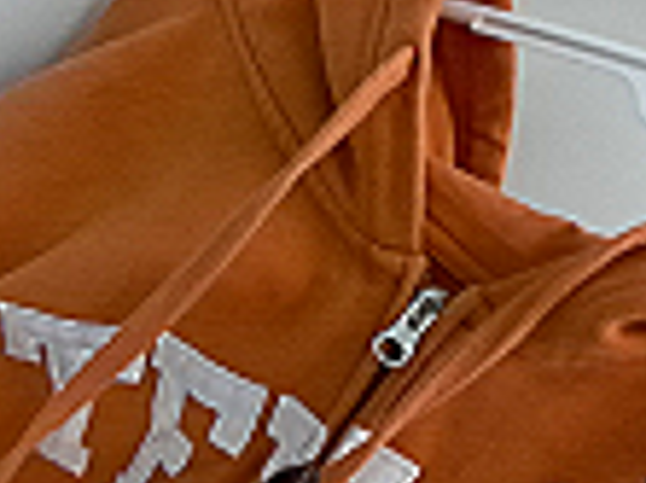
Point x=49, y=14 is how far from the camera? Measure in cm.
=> Approx. 26.8cm
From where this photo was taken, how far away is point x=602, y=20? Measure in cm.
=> Approx. 25.1cm
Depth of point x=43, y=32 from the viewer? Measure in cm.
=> Approx. 26.8cm
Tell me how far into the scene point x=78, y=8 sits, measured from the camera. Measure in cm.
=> Approx. 26.9cm
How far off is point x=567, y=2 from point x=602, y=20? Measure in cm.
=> Approx. 2.0cm
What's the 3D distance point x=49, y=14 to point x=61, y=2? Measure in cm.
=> Approx. 0.8cm
